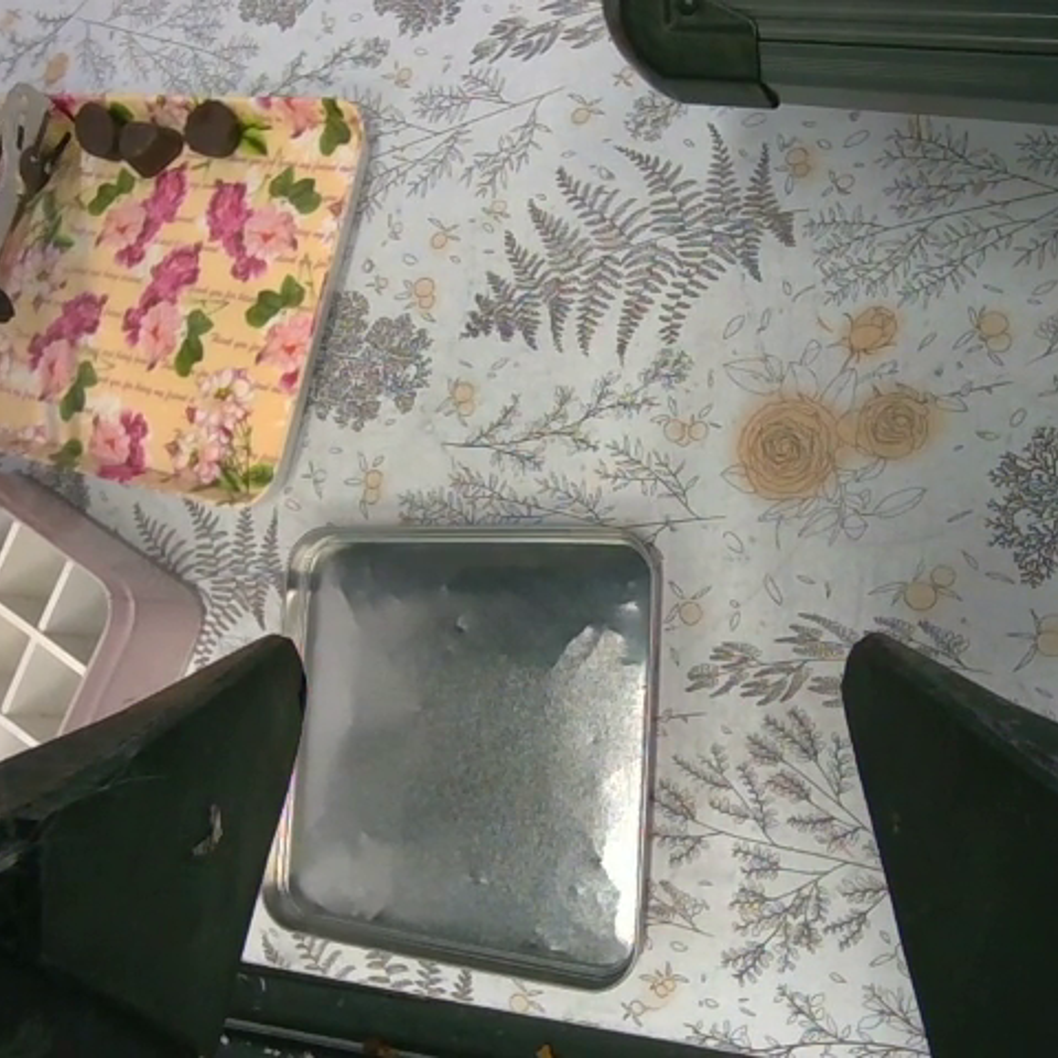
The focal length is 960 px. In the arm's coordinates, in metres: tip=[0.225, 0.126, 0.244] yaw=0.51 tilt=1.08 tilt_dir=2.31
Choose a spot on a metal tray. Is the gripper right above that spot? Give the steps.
Metal tray: pixel (461, 843)
Going straight down, the gripper lands at: (823, 678)
Gap right in the picture ≈ -0.157 m
Gap up in the picture ≈ -0.070 m
Picture right, in the arm's axes = (cos(yaw), sin(yaw)) = (cos(0.51), sin(0.51)) = (0.873, 0.488)
Picture up, in the arm's axes = (-sin(yaw), cos(yaw)) = (-0.488, 0.873)
Move = gap right · picture right + gap up · picture up = -0.157 · (0.873, 0.488) + (-0.070) · (-0.488, 0.873) = (-0.103, -0.138) m
Goal = tip + move = (0.225, 0.126) + (-0.103, -0.138) = (0.122, -0.012) m
Length of the move = √((-0.103)² + (-0.138)²) = 0.172 m
Lined up (within 0.02 m)? 0.172 ≥ 0.02, so no
